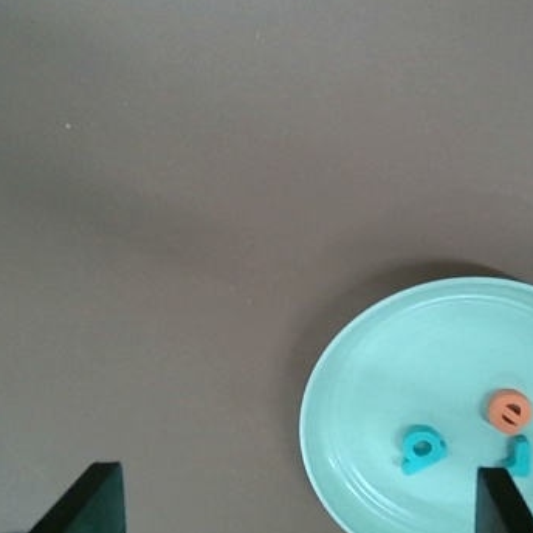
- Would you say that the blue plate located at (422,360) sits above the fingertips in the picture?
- yes
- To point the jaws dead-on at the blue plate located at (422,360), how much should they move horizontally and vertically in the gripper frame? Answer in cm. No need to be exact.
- right by 6 cm and down by 2 cm
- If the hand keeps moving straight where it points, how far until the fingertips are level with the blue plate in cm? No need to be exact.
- approx. 19 cm
